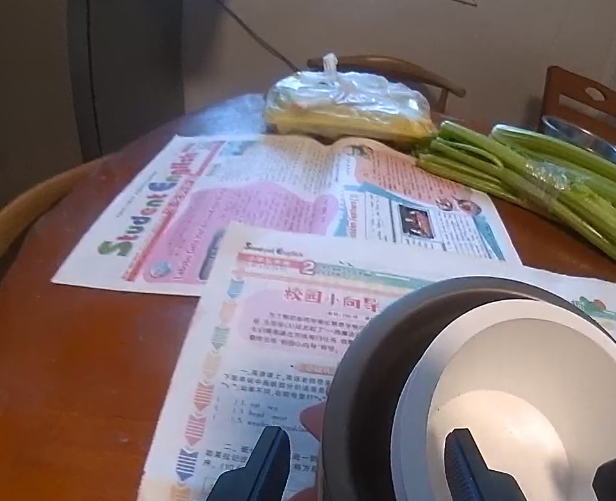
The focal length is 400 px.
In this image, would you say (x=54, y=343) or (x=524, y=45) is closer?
(x=54, y=343)

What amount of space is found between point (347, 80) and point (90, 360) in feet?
1.413

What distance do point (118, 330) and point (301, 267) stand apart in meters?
0.131

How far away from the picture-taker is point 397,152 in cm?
45.5

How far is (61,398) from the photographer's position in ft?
0.615

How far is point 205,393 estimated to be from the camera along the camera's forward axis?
0.196m

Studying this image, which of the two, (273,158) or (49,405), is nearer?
(49,405)

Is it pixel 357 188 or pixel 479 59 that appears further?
pixel 479 59

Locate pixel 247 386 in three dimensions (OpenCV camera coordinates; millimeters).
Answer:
(-34, 71, 201)

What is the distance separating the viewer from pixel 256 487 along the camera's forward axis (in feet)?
0.271

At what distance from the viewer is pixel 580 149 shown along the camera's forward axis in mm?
444

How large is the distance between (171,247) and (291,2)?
1.131 meters

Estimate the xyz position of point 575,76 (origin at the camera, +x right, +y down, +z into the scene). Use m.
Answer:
(0.803, -0.618, 0.972)

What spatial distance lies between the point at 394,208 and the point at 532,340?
0.242 meters

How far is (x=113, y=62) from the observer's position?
0.746 metres

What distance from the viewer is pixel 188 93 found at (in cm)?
127.1

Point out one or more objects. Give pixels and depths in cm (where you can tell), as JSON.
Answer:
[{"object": "round wooden worktop", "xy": [52, 396], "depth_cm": 18.8}, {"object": "white bowl", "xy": [539, 383], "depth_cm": 13.2}, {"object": "dark bowl", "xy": [363, 409]}]

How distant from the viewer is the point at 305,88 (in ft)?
1.490
